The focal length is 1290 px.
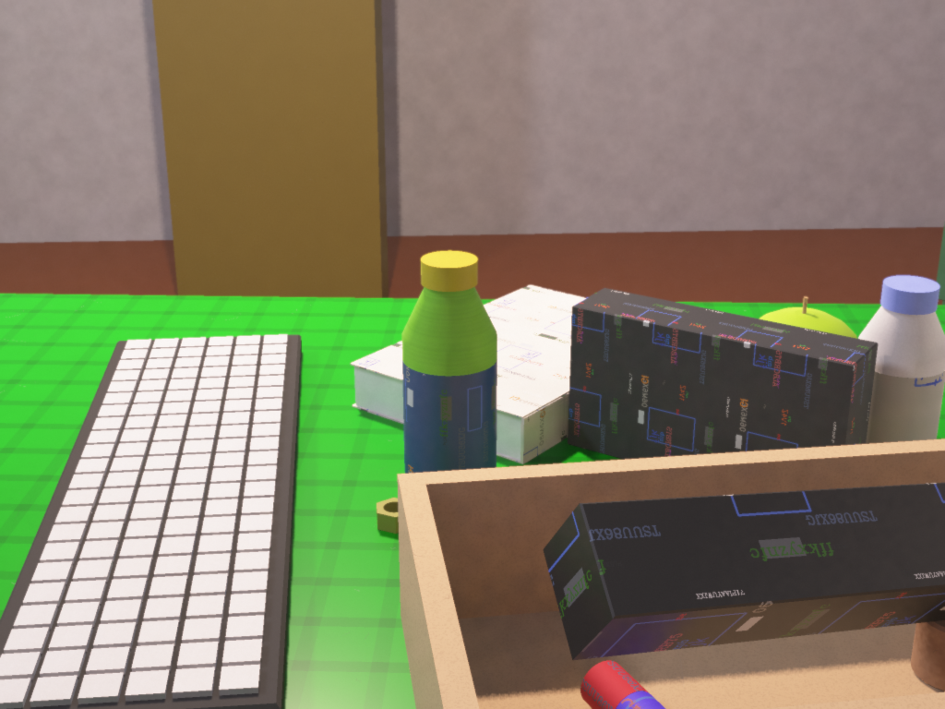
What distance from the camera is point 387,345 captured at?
94.6 centimetres

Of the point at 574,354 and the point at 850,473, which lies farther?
the point at 574,354

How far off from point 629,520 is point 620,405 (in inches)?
11.25

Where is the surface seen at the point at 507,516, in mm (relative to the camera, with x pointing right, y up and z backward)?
(16, -74, -591)

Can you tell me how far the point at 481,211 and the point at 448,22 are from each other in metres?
0.495

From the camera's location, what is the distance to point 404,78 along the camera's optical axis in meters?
3.267

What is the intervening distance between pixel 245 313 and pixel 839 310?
0.466 meters

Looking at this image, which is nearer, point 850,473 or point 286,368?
point 850,473

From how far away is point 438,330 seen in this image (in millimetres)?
674

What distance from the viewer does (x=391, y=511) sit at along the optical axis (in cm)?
70.2

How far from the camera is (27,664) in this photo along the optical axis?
55.0cm

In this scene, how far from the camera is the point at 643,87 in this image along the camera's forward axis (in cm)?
331.4

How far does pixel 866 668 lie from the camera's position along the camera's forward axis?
57.1cm

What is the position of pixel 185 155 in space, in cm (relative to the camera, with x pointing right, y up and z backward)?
(-60.1, 41.7, -270.9)

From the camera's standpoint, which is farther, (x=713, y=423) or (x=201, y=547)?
(x=713, y=423)

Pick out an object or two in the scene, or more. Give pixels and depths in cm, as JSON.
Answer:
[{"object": "box", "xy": [709, 381], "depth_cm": 72.2}, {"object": "keyboard", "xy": [166, 537], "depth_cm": 65.1}]

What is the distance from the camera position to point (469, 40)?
3243 millimetres

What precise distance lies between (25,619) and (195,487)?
138 mm
